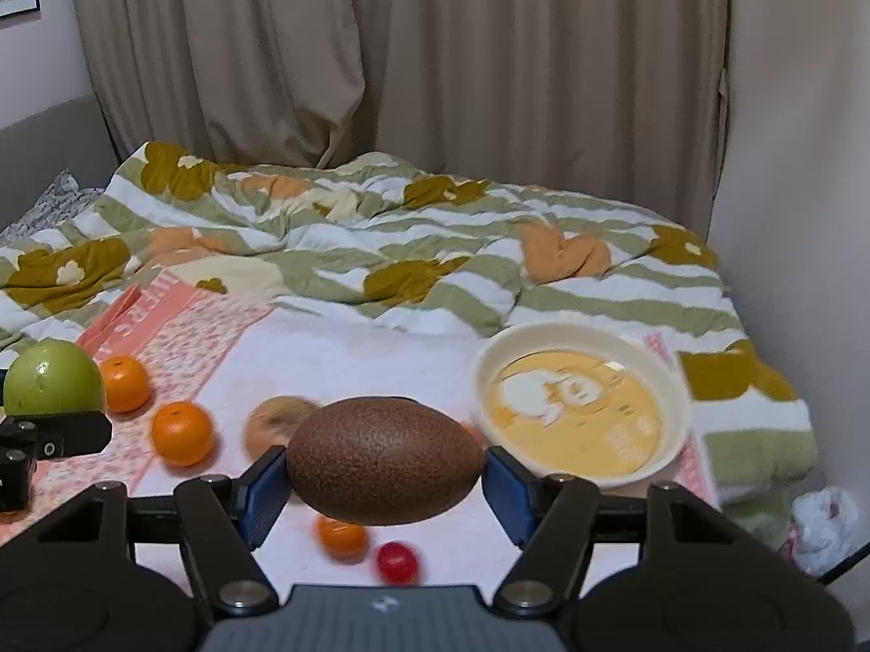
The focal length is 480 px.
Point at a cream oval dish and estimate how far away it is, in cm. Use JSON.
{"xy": [573, 399], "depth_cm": 41.5}
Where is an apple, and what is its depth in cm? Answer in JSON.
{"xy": [53, 376], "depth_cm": 17.4}
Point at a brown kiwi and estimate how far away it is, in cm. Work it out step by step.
Pixel: (365, 460)
Opposite edges: (287, 461), (483, 461)
Apparent size = 483 - 287 = 196 px
True size ≈ 5.5 cm
Distance = focal length × true size / apparent size = 480 × 5.5 / 196 = 13.5 cm
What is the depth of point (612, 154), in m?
1.32
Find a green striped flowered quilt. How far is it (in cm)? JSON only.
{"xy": [333, 227], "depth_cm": 104.2}
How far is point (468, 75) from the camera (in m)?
1.28
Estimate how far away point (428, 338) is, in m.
0.51
